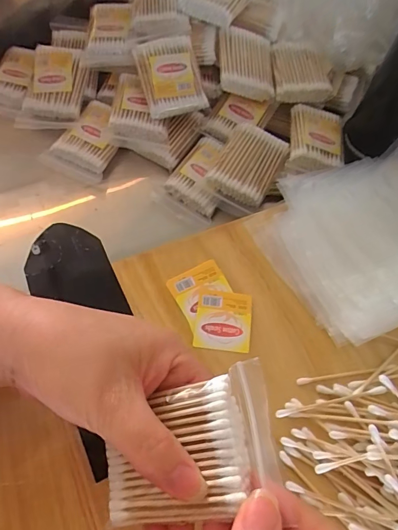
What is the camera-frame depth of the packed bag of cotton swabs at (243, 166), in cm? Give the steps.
Edges: (267, 132), (228, 199)
True span across the line of sight ≈ 7.5 cm
Span in the image = √((267 - 228)² + (199 - 132)²) = 78 px
Focal length ≈ 380 px
Depth = focal length × true span / span in the image = 380 × 7.5 / 78 = 36.5 cm
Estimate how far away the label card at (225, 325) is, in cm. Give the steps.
Edges: (221, 291), (221, 351)
True span across the line of sight ≈ 4.3 cm
Span in the image = 351 - 291 = 60 px
Depth = focal length × true span / span in the image = 380 × 4.3 / 60 = 27.2 cm
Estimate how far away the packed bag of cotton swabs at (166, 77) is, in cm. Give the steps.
Edges: (159, 38), (180, 114)
True span across the line of sight ≈ 7.9 cm
Span in the image = √((180 - 159)² + (114 - 38)²) = 79 px
Depth = focal length × true span / span in the image = 380 × 7.9 / 79 = 38.0 cm
